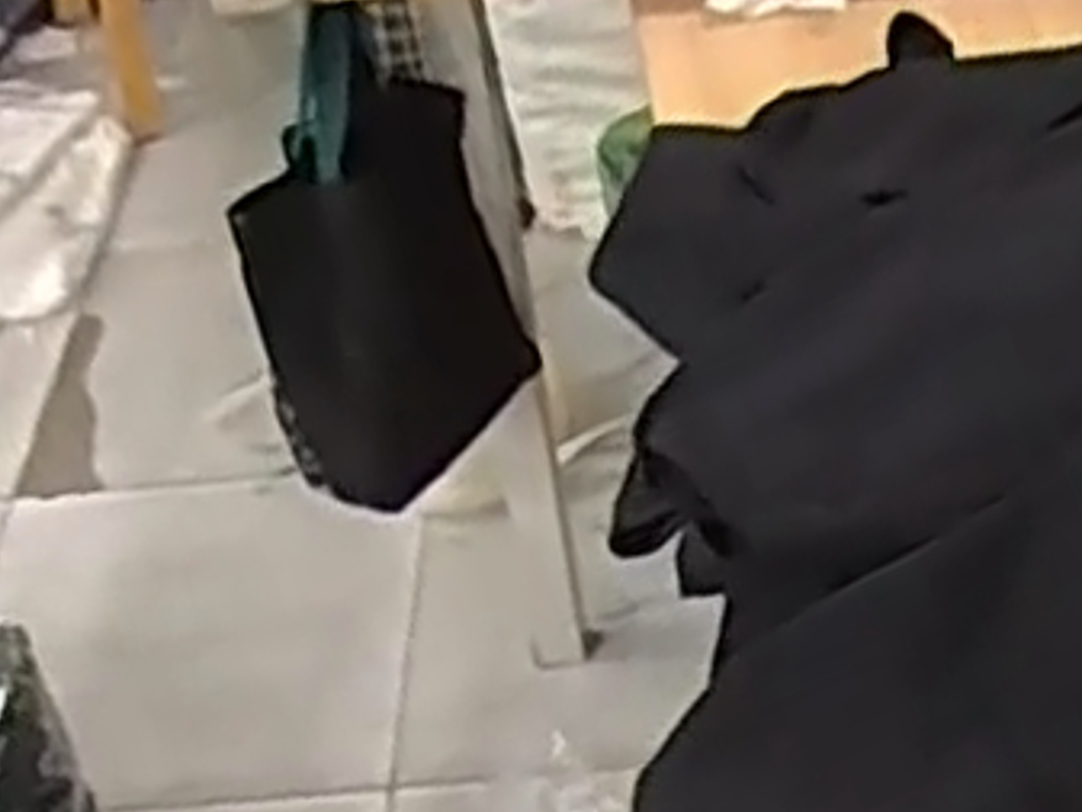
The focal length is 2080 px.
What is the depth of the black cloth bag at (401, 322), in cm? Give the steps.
Opposite edges: (357, 104), (463, 453)
Physical size ≈ 24.6 cm
Size in the image = √((463 - 357)² + (453 - 104)²) = 365 px
Depth = focal length × physical size / size in the image = 2080 × 24.6 / 365 = 140.2 cm
